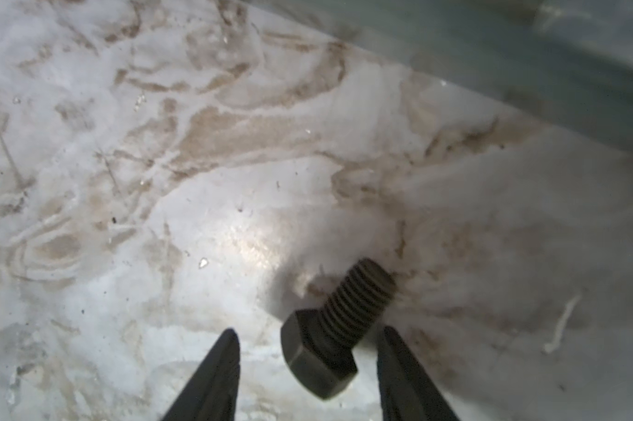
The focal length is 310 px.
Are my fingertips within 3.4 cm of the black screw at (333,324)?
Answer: Yes.
